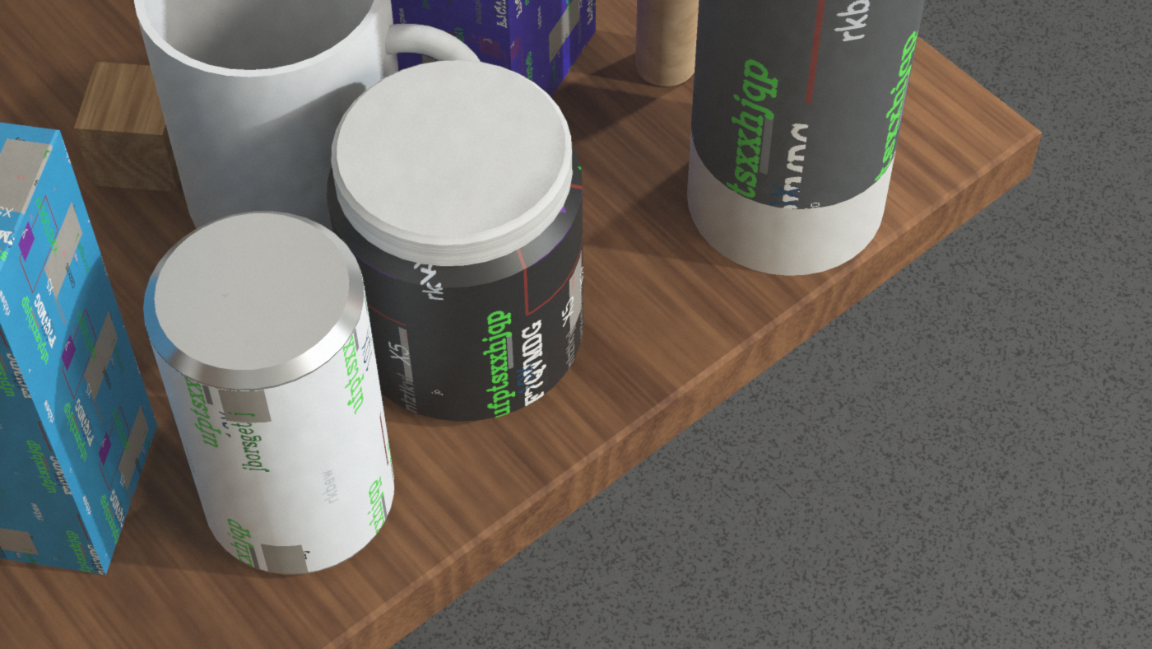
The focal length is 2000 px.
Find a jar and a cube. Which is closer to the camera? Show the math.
Jar: pixel (462, 235), depth: about 63.0 cm
Cube: pixel (125, 130), depth: about 75.0 cm
Depths: 63.0 < 75.0
Closer: jar
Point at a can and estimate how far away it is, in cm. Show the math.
Position in the image: (274, 388)
Opposite edges: (176, 424), (375, 361)
Size in pixels = sqrt((375 - 176)^2 + (424 - 361)^2) = 209 px
True size: about 6.4 cm
Distance = focal length * true size / size in pixels = 2000 * 6.4 / 209 = 61.2 cm
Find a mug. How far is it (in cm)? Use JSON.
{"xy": [271, 111], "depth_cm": 68.0}
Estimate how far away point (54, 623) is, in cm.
67.0
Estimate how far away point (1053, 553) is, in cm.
137.6
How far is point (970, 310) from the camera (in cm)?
149.4
